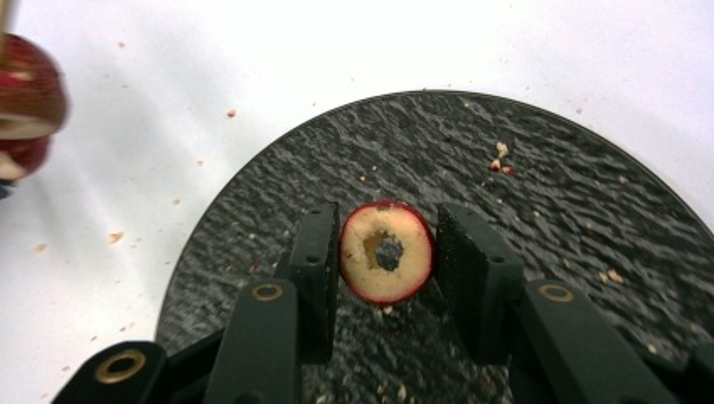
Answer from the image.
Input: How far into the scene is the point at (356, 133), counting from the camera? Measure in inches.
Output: 6.3
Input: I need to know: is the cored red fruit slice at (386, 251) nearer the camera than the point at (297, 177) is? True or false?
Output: True
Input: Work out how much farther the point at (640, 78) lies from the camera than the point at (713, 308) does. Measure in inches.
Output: 1.7
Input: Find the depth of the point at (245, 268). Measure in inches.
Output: 6.2
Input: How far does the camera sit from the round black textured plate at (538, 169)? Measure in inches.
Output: 5.5
